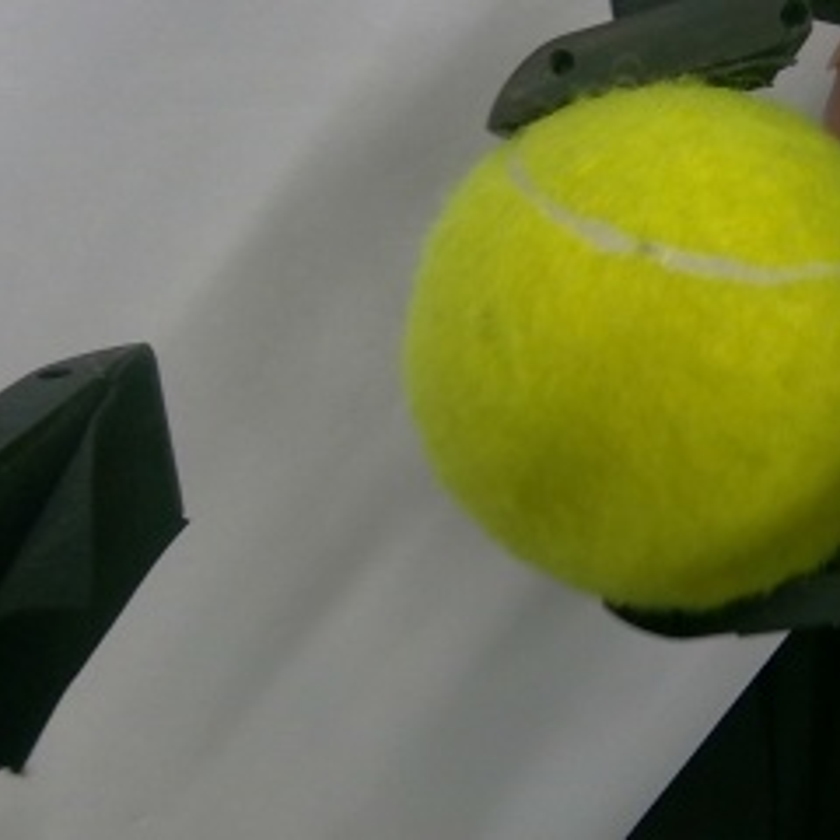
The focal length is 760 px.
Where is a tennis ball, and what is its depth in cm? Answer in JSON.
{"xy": [666, 344], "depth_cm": 8.5}
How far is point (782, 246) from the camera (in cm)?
8.5
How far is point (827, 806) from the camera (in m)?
0.284
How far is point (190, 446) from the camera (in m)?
0.176
